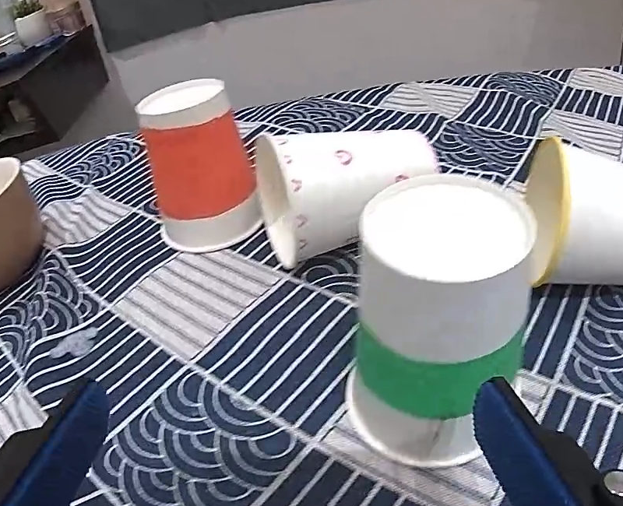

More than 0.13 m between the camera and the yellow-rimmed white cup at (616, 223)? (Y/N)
Y
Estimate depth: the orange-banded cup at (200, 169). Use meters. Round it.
The range from the camera to the orange-banded cup at (200, 169) is 0.27 m.
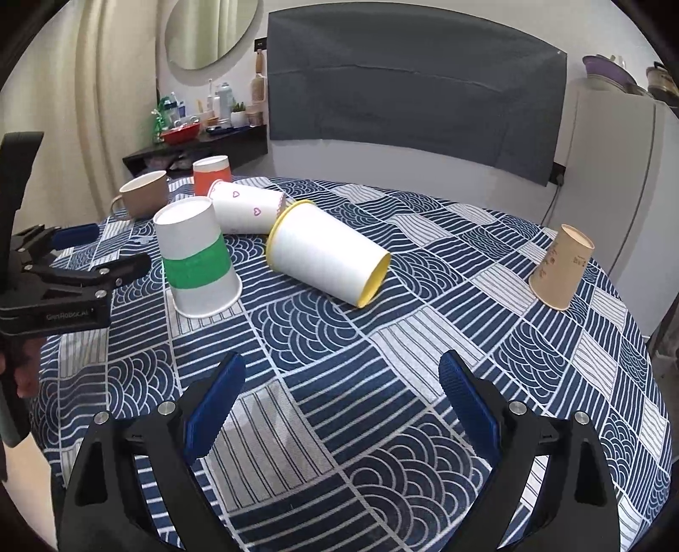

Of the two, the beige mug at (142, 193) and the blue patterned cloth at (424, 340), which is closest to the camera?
In the depth comparison of the beige mug at (142, 193) and the blue patterned cloth at (424, 340), the closer one is the blue patterned cloth.
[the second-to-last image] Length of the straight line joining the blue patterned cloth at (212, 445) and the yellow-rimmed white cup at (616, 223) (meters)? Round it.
Straight-line distance, the blue patterned cloth at (212, 445) to the yellow-rimmed white cup at (616, 223): 0.20 m.
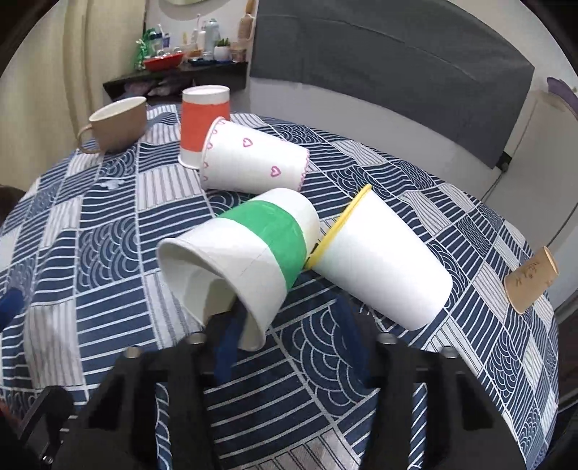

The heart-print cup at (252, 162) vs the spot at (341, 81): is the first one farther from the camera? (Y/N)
N
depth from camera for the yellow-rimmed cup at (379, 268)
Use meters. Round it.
From where the picture was taken, the yellow-rimmed cup at (379, 268) is about 0.12 m away.
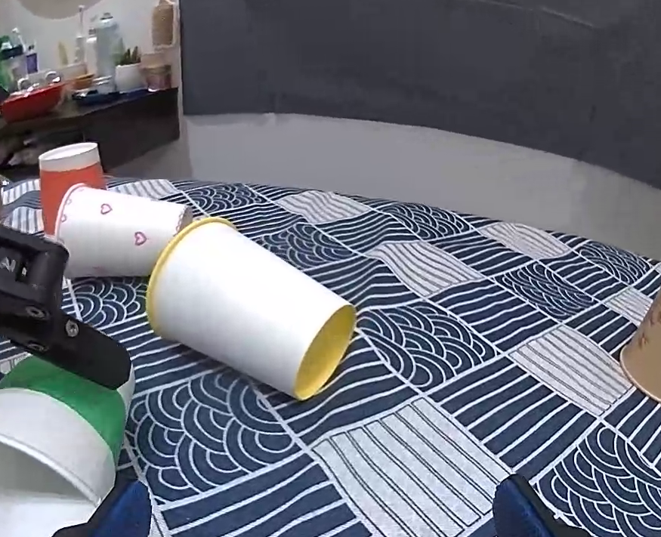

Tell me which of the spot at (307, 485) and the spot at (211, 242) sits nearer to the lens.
Looking at the spot at (307, 485) and the spot at (211, 242), the camera sits closer to the spot at (307, 485).
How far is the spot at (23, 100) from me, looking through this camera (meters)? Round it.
From the viewpoint of this photo, the spot at (23, 100) is 0.84 m away.
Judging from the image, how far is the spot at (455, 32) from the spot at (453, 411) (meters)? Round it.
The distance from the spot at (455, 32) to the spot at (453, 411) is 0.86 m.
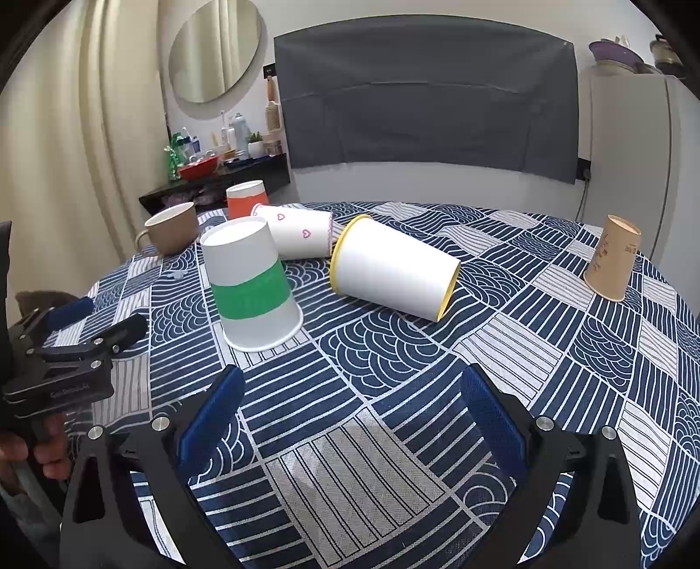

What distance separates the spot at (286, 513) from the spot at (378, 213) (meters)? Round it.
The distance of the spot at (286, 513) from the spot at (378, 213) is about 0.42 m.
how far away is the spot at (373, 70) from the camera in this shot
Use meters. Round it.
In camera coordinates, the spot at (373, 70) has a depth of 0.70 m.
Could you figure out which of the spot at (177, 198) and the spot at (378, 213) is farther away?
Out of the spot at (177, 198) and the spot at (378, 213), the one further from the camera is the spot at (177, 198).
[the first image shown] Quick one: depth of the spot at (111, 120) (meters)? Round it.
The spot at (111, 120) has a depth from the camera of 0.97 m.
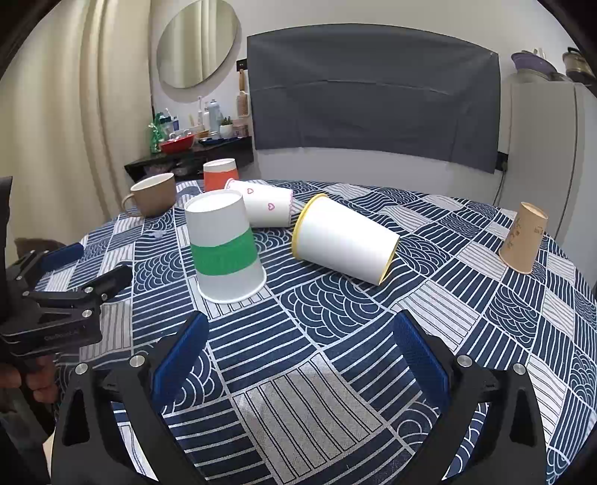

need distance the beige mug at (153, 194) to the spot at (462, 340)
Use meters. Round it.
Between the beige mug at (153, 194) and the spot at (462, 340), the distance is 0.51 m.
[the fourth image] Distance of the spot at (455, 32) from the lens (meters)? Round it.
The range from the camera to the spot at (455, 32) is 0.84 m.
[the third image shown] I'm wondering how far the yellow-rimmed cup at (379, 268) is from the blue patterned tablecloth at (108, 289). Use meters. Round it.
The segment joining the blue patterned tablecloth at (108, 289) and the yellow-rimmed cup at (379, 268) has a length of 0.20 m.
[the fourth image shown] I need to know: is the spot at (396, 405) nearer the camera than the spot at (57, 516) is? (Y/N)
N
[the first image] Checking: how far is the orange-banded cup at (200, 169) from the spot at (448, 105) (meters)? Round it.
Between the orange-banded cup at (200, 169) and the spot at (448, 105), the distance is 0.26 m.
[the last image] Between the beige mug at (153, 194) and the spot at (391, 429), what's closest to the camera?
Of the beige mug at (153, 194) and the spot at (391, 429), the shallower in depth is the spot at (391, 429).
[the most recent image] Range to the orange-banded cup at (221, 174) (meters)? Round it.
The range from the camera to the orange-banded cup at (221, 174) is 0.33 m.
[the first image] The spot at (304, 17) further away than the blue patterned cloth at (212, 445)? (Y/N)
Y
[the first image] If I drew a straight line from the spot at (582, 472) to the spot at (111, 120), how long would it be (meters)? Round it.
The real-world distance between the spot at (582, 472) and the spot at (111, 120) is approximately 1.08 m.
